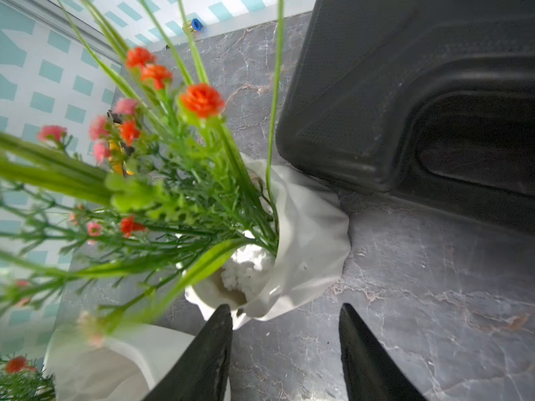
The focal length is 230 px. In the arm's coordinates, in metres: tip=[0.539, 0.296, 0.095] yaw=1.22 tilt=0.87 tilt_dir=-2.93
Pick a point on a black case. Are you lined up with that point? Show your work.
Black case: pixel (456, 103)
Spot straight below the gripper: (344, 297)
Gap right in the image ≈ 0.070 m
Gap up in the image ≈ 0.084 m
Image right, in the arm's axes = (cos(yaw), sin(yaw)) = (cos(1.22), sin(1.22)) = (0.344, 0.939)
Image up, in the arm's axes = (-sin(yaw), cos(yaw)) = (-0.939, 0.344)
Move = gap right × image right + gap up × image up = 0.070 × (0.344, 0.939) + 0.084 × (-0.939, 0.344) = (-0.055, 0.095) m
New position = tip + move = (0.539, 0.296) + (-0.055, 0.095) = (0.484, 0.391) m
Length of the move = √((-0.055)² + 0.095²) = 0.110 m
Lined up (within 0.02 m)? 0.110 ≥ 0.02, so no
